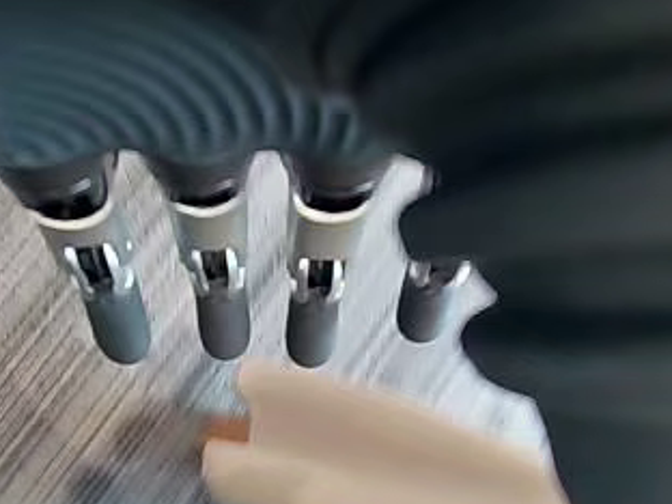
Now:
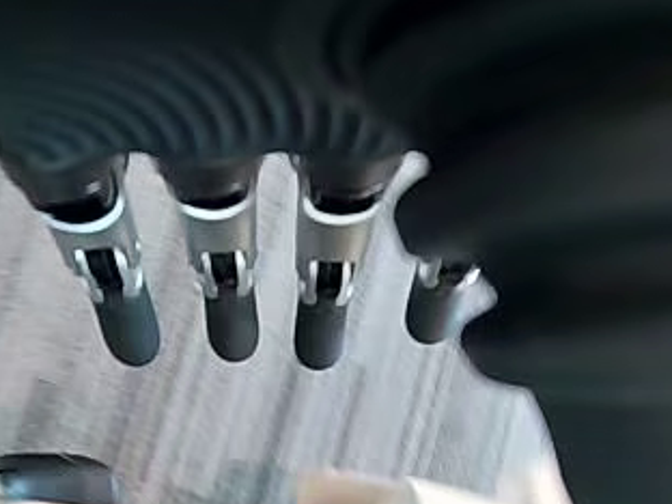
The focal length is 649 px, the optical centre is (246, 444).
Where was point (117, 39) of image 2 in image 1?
on the gripper
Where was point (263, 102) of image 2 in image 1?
on the gripper
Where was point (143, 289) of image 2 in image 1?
on the gripper
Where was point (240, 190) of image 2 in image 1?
on the gripper
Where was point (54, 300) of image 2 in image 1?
hidden
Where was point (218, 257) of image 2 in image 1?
on the gripper
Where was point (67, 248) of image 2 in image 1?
on the gripper
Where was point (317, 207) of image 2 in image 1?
on the gripper
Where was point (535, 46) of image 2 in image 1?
on the gripper
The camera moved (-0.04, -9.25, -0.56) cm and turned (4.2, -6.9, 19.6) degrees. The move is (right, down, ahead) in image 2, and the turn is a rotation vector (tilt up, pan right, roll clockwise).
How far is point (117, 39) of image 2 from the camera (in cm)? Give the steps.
Match in image 1: it moves with the camera, so can't triangulate
Depth ≈ 6.6 cm
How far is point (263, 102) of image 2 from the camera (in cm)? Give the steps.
Match in image 1: it moves with the camera, so can't triangulate
Depth ≈ 7.2 cm
